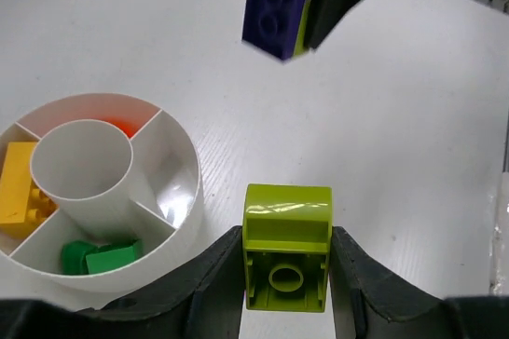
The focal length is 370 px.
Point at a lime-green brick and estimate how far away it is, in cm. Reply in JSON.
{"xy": [286, 223], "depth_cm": 12.9}
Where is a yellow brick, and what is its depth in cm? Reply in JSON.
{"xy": [25, 207], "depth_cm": 24.4}
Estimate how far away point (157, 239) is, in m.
0.307
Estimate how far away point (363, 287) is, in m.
0.084
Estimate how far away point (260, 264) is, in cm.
13.9
